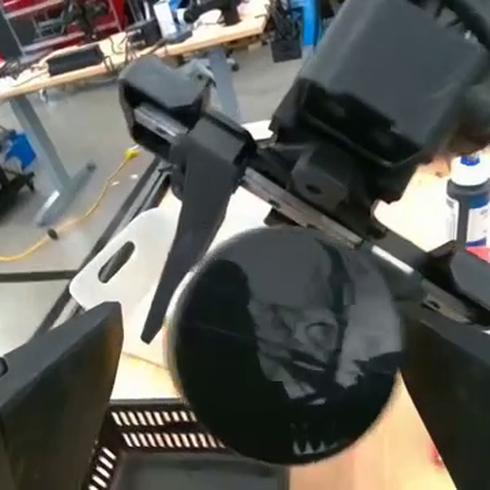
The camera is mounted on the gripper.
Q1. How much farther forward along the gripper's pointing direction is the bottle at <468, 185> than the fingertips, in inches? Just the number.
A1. 10.4

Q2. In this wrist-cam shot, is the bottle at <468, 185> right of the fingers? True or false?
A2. true

